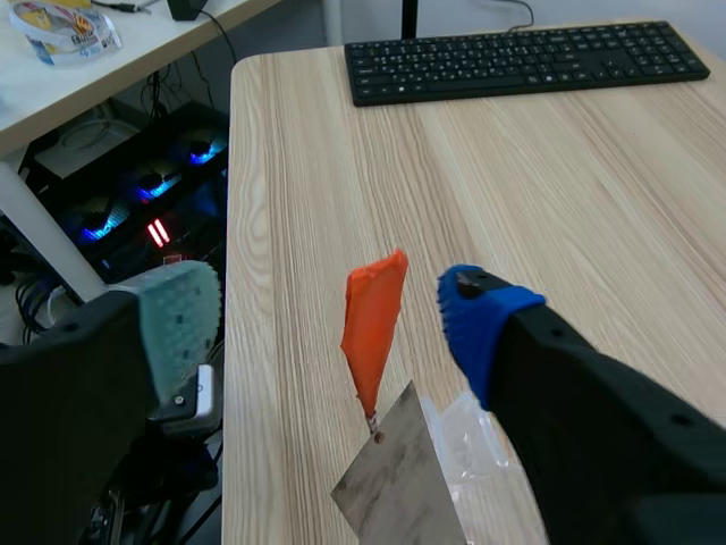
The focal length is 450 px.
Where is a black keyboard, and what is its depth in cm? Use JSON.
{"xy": [523, 63], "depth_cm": 51.4}
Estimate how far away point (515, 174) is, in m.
0.415
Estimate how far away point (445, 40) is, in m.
0.540
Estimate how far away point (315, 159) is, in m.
0.435
